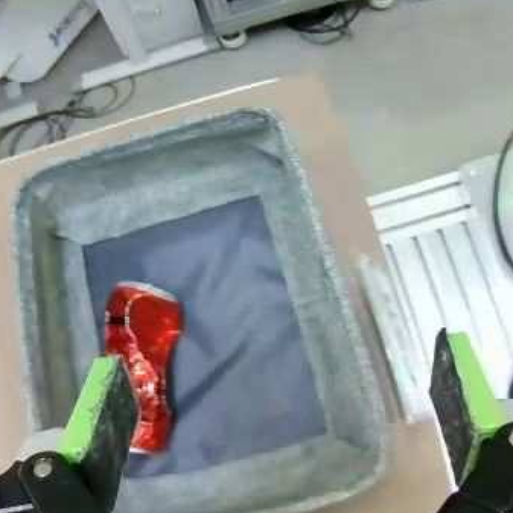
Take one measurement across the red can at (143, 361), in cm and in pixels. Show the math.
Actual size ≈ 12.4 cm
Endpoints: (143, 283), (143, 451)
Size in pixels = 451 − 283 = 168 px
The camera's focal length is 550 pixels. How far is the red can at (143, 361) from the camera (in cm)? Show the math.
Depth = focal length × actual size ÷ size in pixels = 550 × 12.4 ÷ 168 = 40.6 cm
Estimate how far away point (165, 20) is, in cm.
161.8
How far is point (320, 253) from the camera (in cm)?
36.1
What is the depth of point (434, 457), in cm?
34.6
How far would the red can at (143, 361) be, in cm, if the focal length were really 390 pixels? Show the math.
Depth = focal length × actual size ÷ size in pixels = 390 × 12.4 ÷ 168 = 28.8 cm
